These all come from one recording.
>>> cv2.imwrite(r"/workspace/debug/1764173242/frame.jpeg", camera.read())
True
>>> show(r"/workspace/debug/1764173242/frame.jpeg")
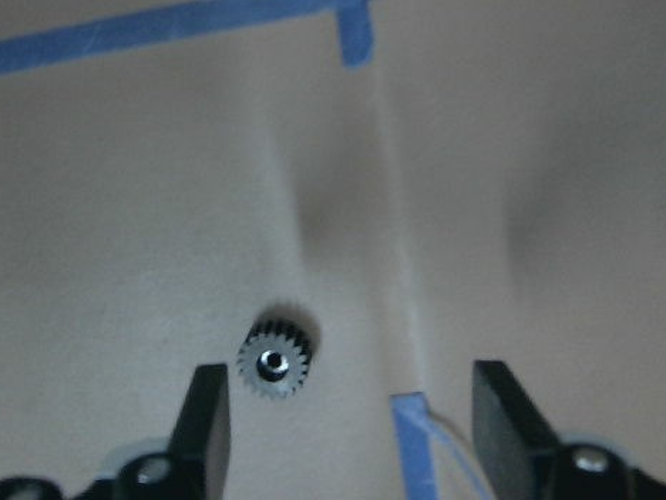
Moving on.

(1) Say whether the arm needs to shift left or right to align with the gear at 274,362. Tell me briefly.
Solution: The side of the gripper that the gear at 274,362 is on is the left.
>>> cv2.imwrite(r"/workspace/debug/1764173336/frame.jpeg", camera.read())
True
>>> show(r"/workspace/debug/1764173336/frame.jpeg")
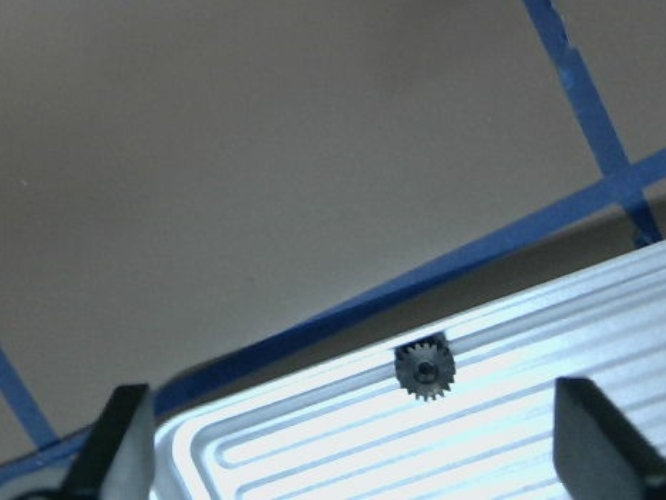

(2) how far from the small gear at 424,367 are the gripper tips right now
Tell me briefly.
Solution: Straight-line range from the fingertips to the small gear at 424,367: 83 mm.
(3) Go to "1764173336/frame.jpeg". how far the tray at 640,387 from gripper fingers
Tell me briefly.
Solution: Straight-line range from the fingertips to the tray at 640,387: 146 mm.
